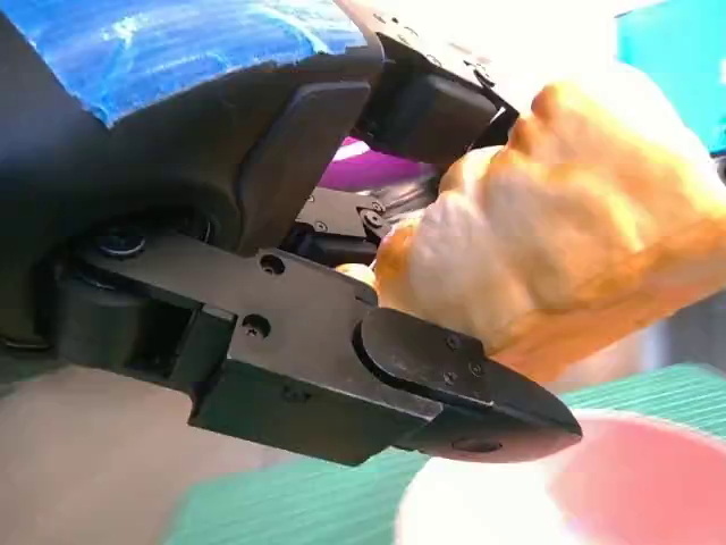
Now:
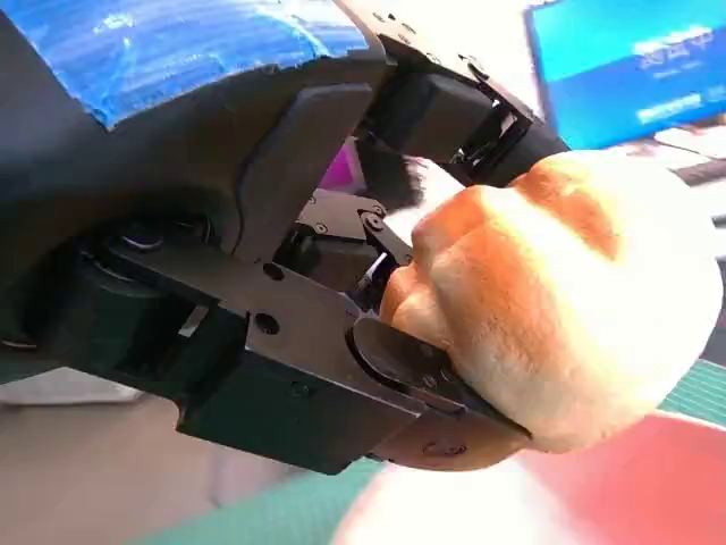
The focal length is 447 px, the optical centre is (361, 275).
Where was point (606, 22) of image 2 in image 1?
[688, 34]
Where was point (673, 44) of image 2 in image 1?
out of view
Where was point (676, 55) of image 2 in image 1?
out of view
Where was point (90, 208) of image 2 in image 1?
on the gripper
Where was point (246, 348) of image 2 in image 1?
on the gripper
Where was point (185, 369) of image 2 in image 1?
on the gripper
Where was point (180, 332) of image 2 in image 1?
on the gripper
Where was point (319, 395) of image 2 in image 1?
on the gripper
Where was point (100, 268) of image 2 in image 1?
on the gripper
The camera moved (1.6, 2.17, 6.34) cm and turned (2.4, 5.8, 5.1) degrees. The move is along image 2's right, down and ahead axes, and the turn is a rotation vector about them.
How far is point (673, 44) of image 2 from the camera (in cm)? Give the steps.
Match in image 1: out of view, so can't triangulate
Estimated depth ≈ 89.4 cm
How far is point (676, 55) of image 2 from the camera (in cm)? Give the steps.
Match in image 1: out of view, so can't triangulate
Estimated depth ≈ 89.5 cm
